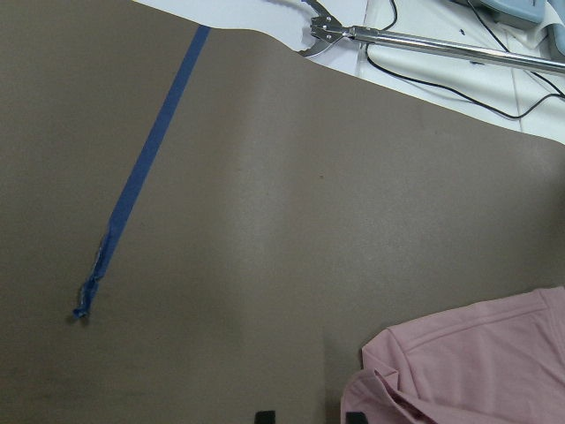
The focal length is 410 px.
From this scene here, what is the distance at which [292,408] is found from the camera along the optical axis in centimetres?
22.6

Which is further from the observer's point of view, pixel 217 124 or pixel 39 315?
pixel 217 124

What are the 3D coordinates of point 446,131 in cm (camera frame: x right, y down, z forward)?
(14.3, -7.3, 36.1)

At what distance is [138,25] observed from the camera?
328mm

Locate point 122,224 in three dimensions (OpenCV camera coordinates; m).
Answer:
(-0.098, 0.006, 0.250)

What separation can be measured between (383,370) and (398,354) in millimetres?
15

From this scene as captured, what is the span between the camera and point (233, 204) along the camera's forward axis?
0.28 metres

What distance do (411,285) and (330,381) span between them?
0.09m

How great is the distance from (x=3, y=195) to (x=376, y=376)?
0.24 meters

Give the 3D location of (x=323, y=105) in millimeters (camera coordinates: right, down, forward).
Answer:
(33, -90, 338)

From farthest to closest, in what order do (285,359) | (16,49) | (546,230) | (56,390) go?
(546,230), (16,49), (285,359), (56,390)

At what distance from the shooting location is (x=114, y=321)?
22.4cm

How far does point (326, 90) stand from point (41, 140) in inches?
8.53

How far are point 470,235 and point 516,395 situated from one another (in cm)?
11.3

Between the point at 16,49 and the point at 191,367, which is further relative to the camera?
the point at 16,49

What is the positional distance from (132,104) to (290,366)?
0.21 meters

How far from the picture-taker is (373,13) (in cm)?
59.4

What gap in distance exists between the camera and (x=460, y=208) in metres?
0.32

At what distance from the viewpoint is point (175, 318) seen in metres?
0.23

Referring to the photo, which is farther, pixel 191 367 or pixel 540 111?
pixel 540 111

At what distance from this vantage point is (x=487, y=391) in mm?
258

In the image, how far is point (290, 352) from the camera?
240mm

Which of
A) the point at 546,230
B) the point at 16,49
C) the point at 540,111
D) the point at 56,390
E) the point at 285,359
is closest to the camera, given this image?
the point at 56,390
